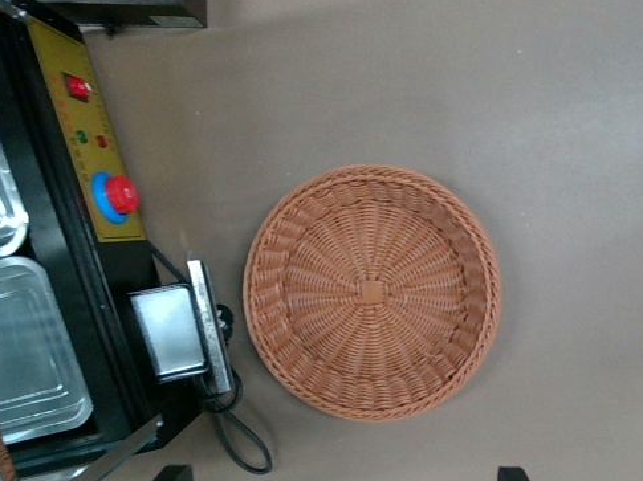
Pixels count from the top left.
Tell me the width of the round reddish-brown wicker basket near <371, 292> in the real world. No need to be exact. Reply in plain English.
The estimated width of the round reddish-brown wicker basket near <371, 292> is 29 cm.

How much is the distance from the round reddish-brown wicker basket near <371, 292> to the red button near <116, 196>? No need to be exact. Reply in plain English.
As the crow flies, the round reddish-brown wicker basket near <371, 292> to the red button near <116, 196> is 30 cm.

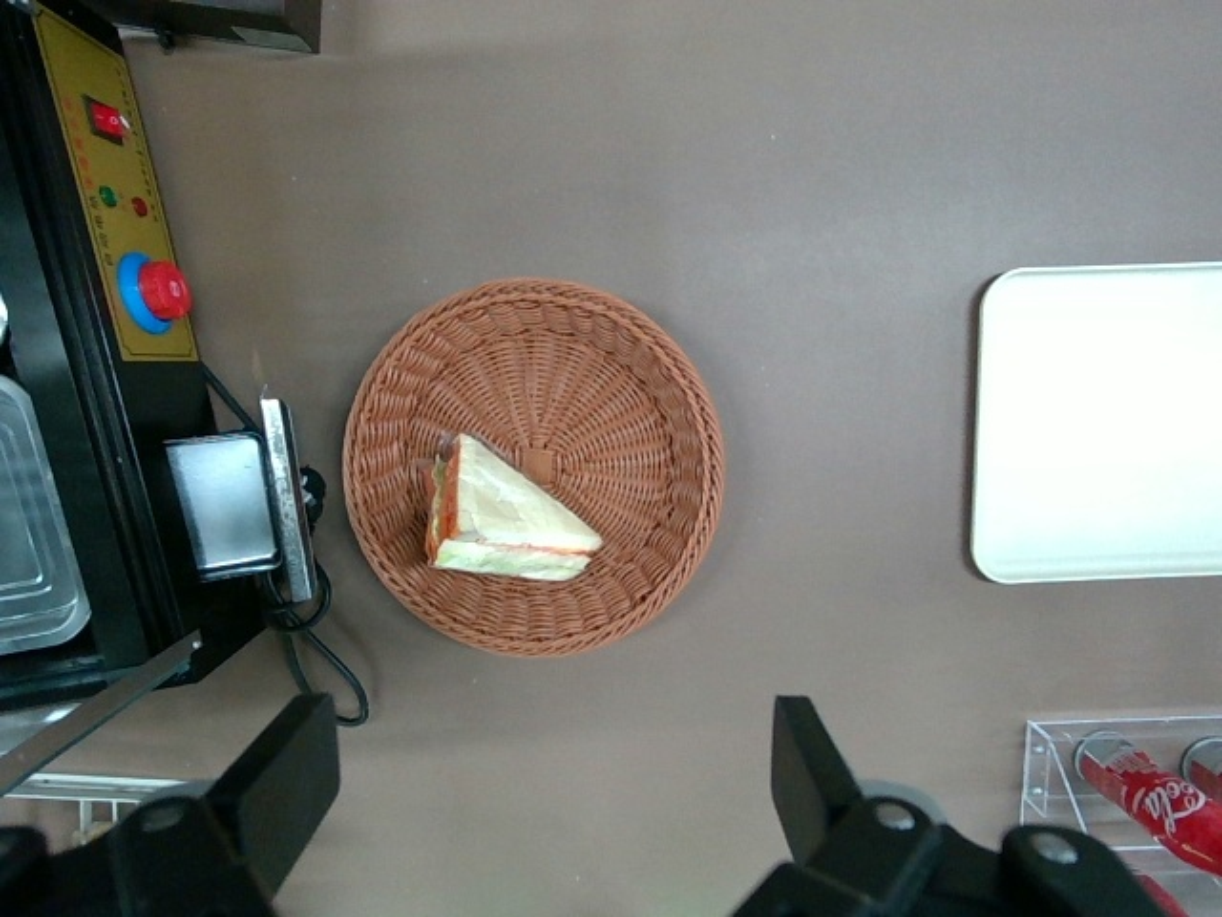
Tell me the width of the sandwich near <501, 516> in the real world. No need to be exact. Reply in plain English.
The estimated width of the sandwich near <501, 516> is 12 cm.

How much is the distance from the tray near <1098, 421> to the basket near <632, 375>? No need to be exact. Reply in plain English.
As the crow flies, the tray near <1098, 421> to the basket near <632, 375> is 40 cm.

